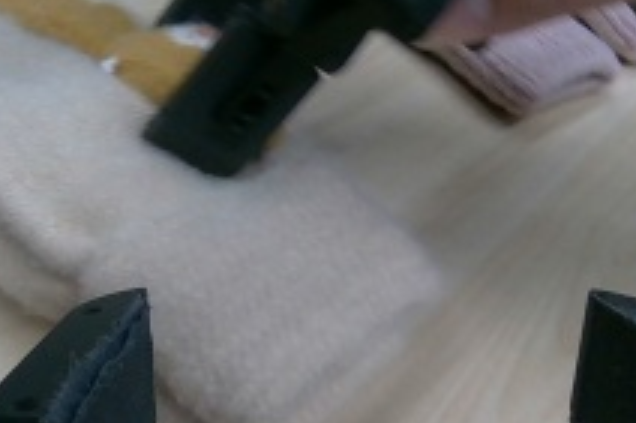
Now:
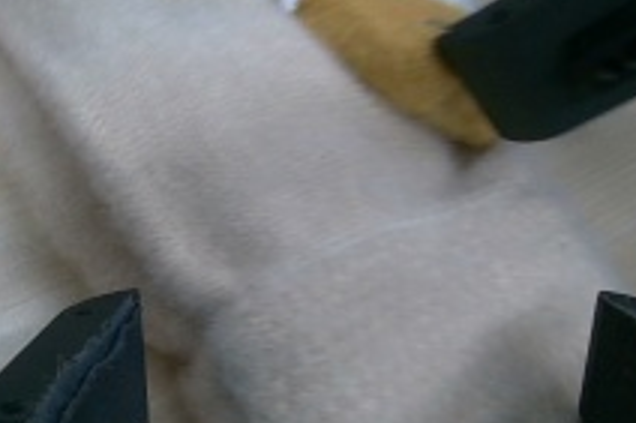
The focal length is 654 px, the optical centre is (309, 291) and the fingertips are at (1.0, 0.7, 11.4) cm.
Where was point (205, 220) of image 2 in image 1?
[65, 206]
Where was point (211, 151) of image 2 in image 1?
[64, 160]
